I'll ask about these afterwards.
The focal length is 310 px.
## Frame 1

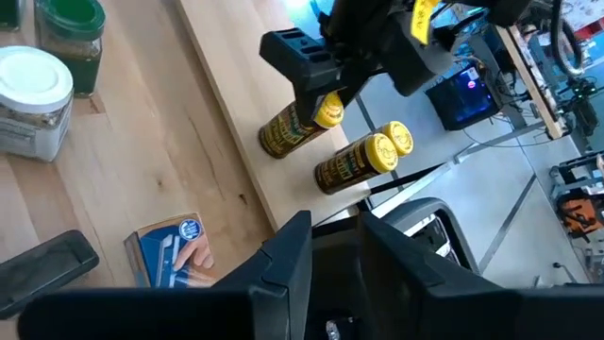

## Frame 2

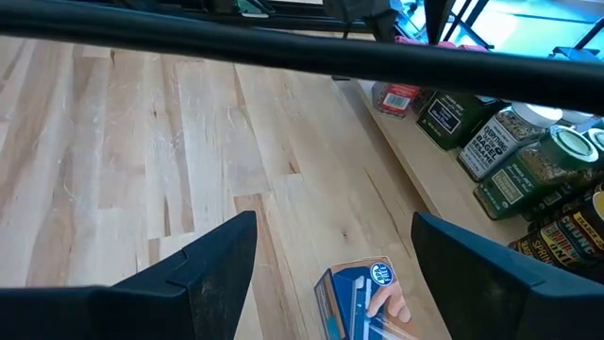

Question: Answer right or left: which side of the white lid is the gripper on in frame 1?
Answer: Right.

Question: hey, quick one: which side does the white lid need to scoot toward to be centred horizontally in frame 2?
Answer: Left.

